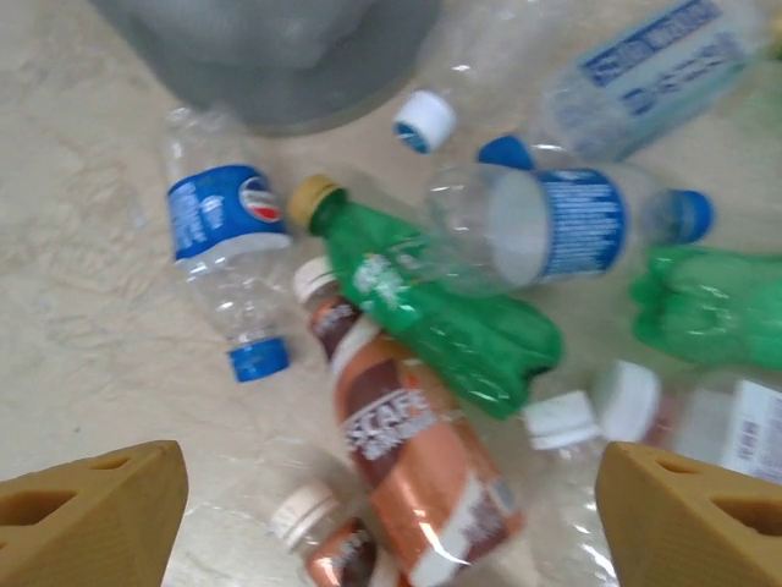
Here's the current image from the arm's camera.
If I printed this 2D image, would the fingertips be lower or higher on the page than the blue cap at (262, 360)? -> Lower.
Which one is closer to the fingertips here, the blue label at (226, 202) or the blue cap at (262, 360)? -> The blue cap.
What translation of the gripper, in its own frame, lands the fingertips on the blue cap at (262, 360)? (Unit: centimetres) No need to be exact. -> Left 7 centimetres, down 7 centimetres, forward 14 centimetres.
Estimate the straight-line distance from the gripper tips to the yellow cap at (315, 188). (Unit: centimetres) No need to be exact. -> 19 centimetres.
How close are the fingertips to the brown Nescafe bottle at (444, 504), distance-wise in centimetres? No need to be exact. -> 12 centimetres.
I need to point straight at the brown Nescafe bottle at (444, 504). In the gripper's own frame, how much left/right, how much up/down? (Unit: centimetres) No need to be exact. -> Right 2 centimetres, down 9 centimetres.
